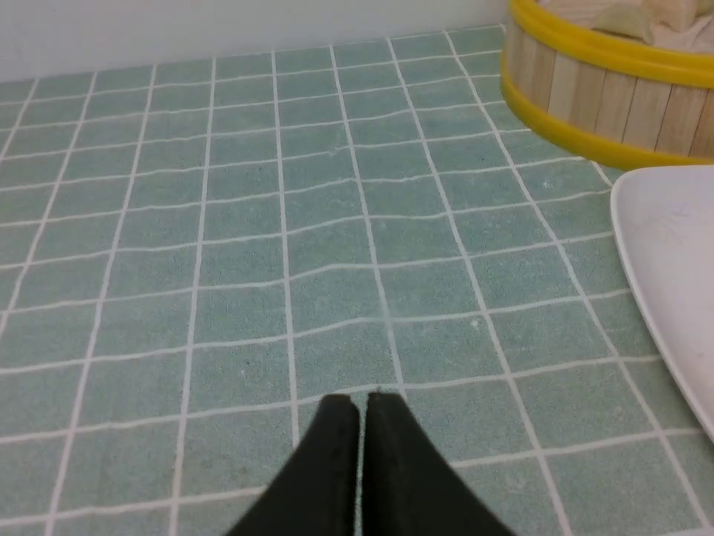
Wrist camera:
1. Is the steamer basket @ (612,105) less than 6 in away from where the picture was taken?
no
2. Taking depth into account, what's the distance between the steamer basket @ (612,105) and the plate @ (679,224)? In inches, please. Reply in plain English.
~3.2 in
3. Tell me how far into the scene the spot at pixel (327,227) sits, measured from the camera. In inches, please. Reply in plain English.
Depth: 14.9 in.
